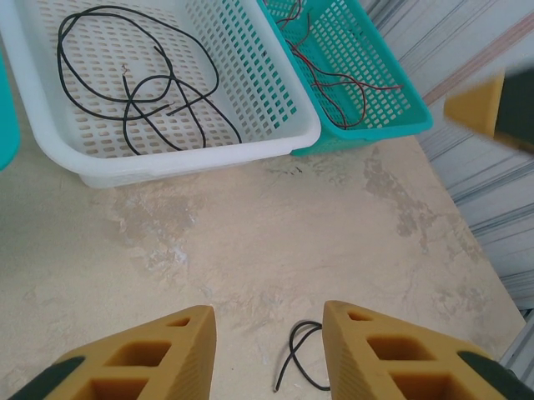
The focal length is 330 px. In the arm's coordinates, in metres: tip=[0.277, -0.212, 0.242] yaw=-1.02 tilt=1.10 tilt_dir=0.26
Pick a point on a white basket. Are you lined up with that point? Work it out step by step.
White basket: pixel (260, 95)
Where the gripper would land if lowered straight down: (125, 369)
Error right in the picture ~ 0.079 m
Error up in the picture ~ 0.298 m
Picture right, in the arm's axes = (cos(yaw), sin(yaw)) = (cos(-1.02), sin(-1.02)) = (0.523, -0.852)
Picture up, in the arm's axes = (-sin(yaw), cos(yaw)) = (0.852, 0.523)
Move = error right * picture right + error up * picture up = 0.079 * (0.523, -0.852) + 0.298 * (0.852, 0.523) = (0.295, 0.089) m
Target = tip + move = (0.277, -0.212) + (0.295, 0.089) = (0.572, -0.123) m
Length of the move = sqrt(0.295**2 + 0.089**2) = 0.308 m
Lined up (within 0.02 m)? 0.308 >= 0.02, so no
